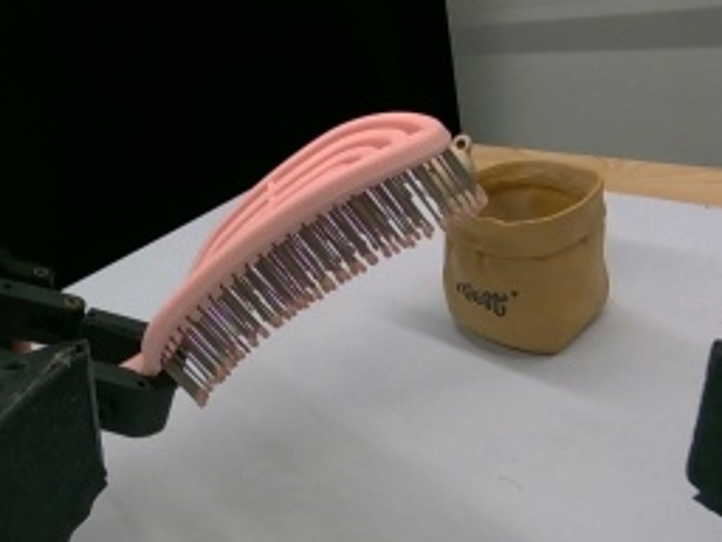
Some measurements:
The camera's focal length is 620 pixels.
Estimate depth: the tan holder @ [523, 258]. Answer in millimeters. About 280 millimeters.
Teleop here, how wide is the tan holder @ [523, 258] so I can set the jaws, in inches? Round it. Around 3 inches, I'd say.
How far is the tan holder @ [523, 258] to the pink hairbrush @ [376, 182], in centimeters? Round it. About 14 centimeters, straight-line.
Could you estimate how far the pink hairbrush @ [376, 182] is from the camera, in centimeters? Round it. Depth: 16 centimeters.
